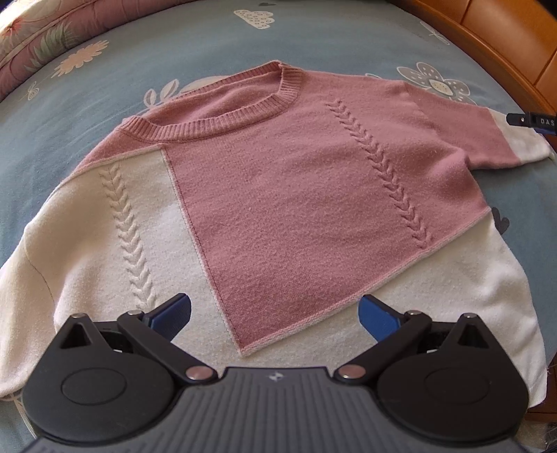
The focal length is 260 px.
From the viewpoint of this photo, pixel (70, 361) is 0.051 metres away.
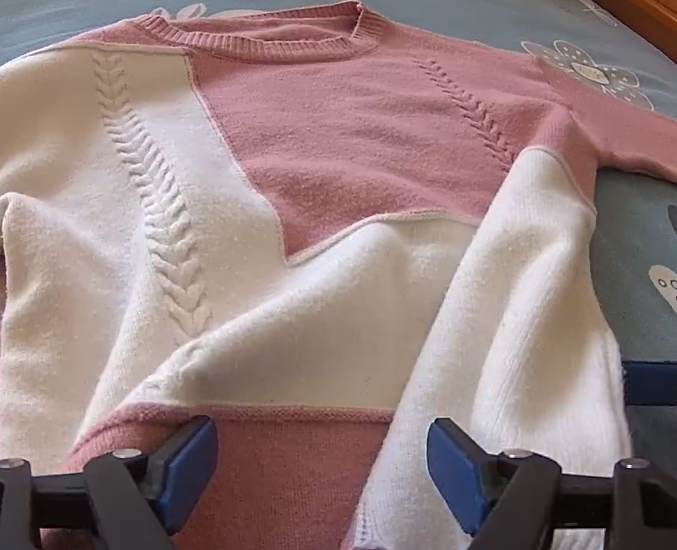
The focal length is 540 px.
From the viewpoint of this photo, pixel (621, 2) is 0.746 metres away.
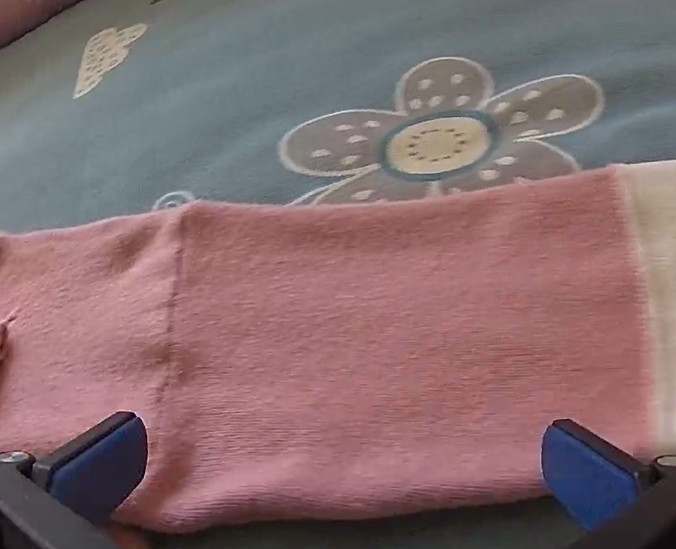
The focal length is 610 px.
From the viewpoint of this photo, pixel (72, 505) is 0.097 metres away.
